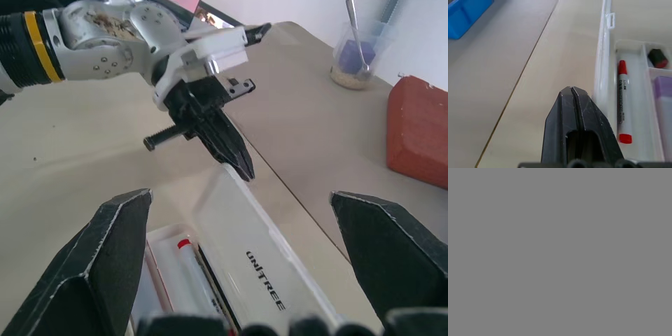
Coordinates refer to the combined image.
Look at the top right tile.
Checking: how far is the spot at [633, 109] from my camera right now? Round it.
From where the picture was taken, the spot at [633, 109] is about 18 cm away.
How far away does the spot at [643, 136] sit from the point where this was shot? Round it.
The range from the camera to the spot at [643, 136] is 16 cm.
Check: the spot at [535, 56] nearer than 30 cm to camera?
Yes.
